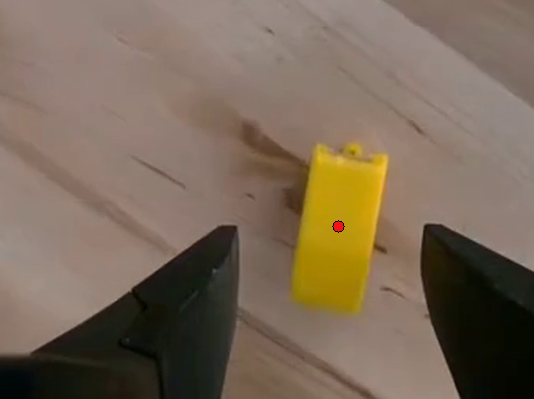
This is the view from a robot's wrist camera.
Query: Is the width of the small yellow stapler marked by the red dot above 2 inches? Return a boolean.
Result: False
